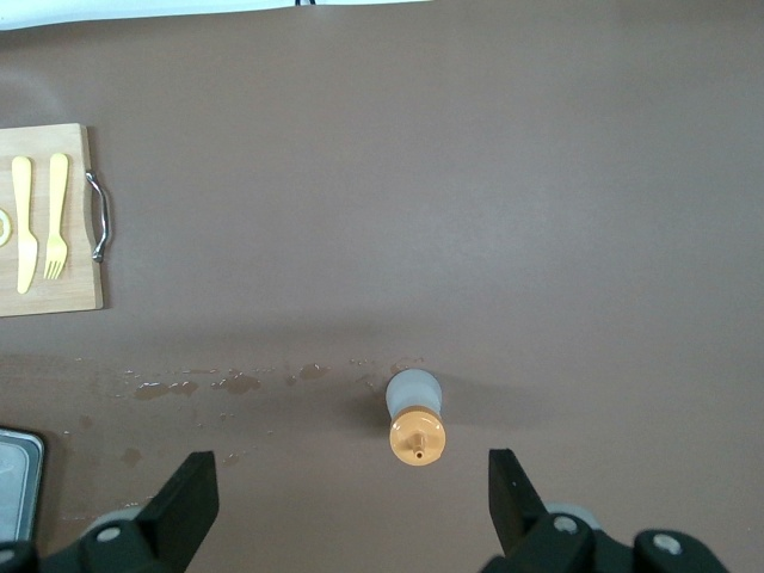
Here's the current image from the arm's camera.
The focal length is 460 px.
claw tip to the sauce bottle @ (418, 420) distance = 28 cm.
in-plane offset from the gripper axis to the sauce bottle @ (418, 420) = 5 cm right, then 10 cm down.
